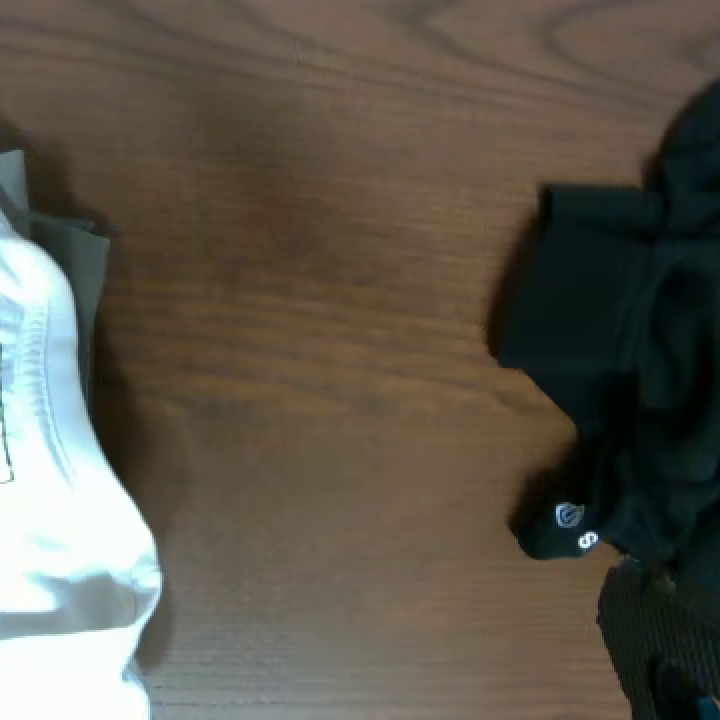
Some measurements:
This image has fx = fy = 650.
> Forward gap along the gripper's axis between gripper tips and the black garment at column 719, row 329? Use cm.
20.5
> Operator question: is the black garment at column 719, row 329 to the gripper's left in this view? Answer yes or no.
No.
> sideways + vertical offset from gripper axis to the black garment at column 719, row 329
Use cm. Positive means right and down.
19.5, 4.6
